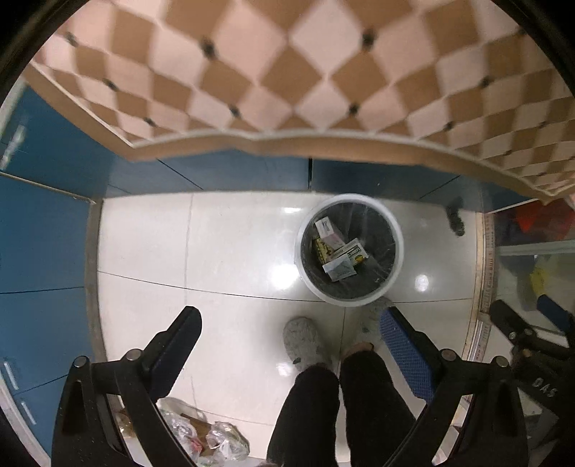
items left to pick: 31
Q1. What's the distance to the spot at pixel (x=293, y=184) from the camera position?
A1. 62.9 cm

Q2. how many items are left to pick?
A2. 31 items

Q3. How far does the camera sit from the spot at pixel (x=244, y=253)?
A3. 76.1 cm

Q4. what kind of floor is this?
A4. shiny white tiles

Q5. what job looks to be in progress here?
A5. possibly handling trash at a bin

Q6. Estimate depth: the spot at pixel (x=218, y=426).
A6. 69.8 cm

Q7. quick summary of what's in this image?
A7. A downward view past a checkered surface to a white tiled floor, with a round white bin holding a few small packages, a person's feet in grey shoes, and black gripper fingers at the bottom edges.

